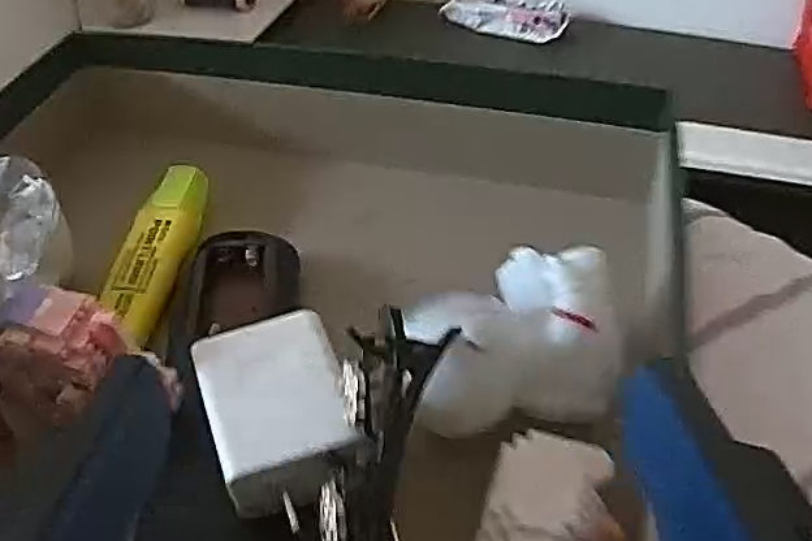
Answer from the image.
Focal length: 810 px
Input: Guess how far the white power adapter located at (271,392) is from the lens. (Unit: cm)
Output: ~20.5 cm
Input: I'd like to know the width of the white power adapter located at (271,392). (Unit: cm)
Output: ~3.6 cm
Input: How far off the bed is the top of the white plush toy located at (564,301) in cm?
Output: ~4.9 cm
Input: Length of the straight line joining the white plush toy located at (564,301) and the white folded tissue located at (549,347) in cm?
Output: ~1.4 cm
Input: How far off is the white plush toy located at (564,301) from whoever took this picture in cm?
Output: ~21.8 cm
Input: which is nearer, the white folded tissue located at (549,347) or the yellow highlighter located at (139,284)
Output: the white folded tissue
